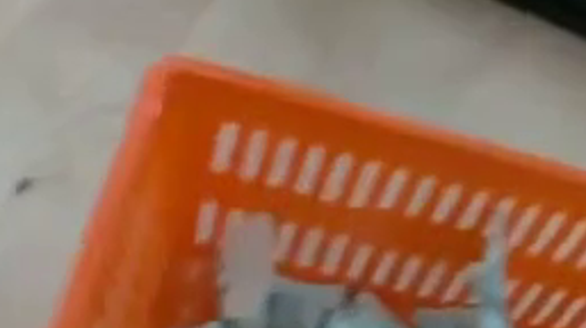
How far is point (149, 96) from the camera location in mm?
157

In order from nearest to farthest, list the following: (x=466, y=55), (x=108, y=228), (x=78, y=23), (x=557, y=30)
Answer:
(x=108, y=228)
(x=78, y=23)
(x=466, y=55)
(x=557, y=30)

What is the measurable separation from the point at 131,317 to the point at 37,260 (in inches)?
1.94

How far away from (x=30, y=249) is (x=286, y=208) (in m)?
0.067

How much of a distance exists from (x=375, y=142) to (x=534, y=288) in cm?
6.3

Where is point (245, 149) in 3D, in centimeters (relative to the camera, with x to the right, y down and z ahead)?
(-1.1, -0.3, 17.6)

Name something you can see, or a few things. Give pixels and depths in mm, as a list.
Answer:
- tray (149,276): 165 mm

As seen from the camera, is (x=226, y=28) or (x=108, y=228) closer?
(x=108, y=228)

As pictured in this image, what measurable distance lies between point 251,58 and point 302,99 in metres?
0.099

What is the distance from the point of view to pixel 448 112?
271 mm

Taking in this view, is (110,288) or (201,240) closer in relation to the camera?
(110,288)

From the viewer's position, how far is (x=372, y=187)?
17.9 cm

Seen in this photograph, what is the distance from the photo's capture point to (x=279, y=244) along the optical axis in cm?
18.6

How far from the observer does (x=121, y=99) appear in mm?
236

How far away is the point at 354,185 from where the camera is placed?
0.179m

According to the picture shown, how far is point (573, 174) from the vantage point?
17.6 cm

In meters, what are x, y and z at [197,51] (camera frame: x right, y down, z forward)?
(-0.032, -0.038, 0.260)

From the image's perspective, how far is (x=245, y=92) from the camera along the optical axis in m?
0.168
